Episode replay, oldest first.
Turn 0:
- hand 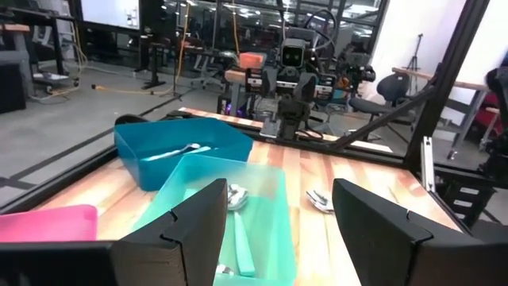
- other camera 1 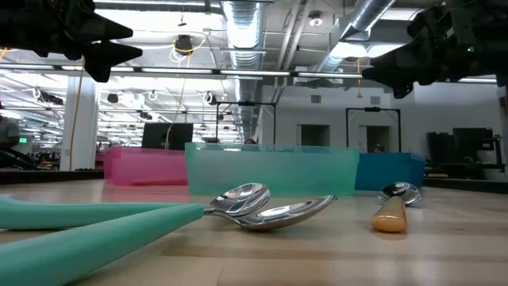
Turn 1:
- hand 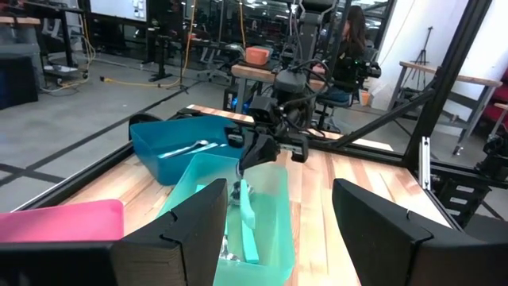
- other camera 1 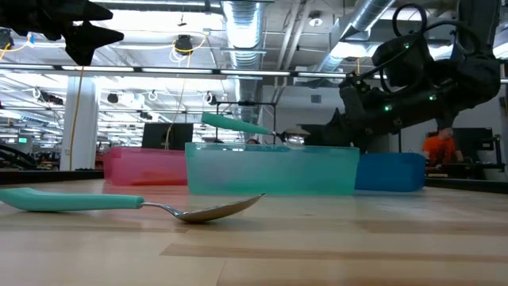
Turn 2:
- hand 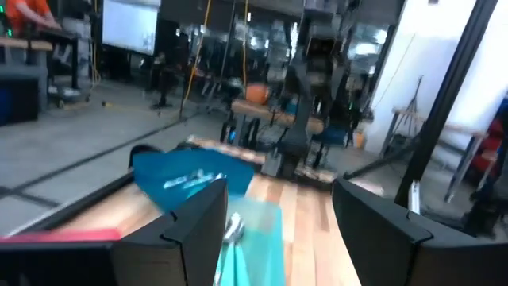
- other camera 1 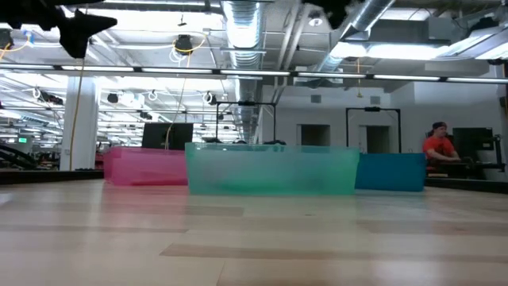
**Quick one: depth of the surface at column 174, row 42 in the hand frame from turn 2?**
I'd estimate 151.8 in.

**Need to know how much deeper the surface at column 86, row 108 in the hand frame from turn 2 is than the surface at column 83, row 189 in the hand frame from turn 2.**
It's 69.3 in farther away.

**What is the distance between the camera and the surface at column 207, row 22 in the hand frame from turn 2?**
Estimated at 164.0 in.

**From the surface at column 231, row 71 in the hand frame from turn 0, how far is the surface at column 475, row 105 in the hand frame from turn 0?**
The distance is about 125.4 in.

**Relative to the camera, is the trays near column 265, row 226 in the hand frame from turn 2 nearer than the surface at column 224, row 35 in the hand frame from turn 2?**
yes

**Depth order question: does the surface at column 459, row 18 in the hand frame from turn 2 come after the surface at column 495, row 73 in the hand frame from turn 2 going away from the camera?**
yes

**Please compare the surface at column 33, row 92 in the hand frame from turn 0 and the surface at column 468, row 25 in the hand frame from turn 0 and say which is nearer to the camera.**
The surface at column 468, row 25 in the hand frame from turn 0, it seems.

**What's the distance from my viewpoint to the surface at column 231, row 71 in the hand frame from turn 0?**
Around 80.0 in.

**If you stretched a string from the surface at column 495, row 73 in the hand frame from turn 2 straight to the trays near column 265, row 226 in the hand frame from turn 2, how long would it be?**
They're about 168.3 in apart.

